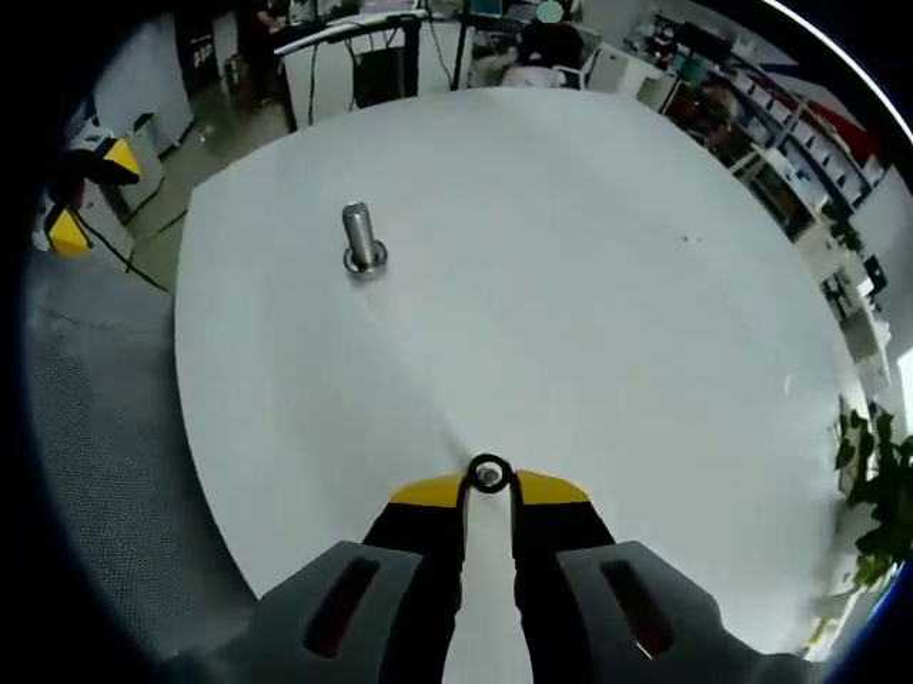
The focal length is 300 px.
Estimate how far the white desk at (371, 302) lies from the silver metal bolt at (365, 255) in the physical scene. About 1.5 inches, straight-line.
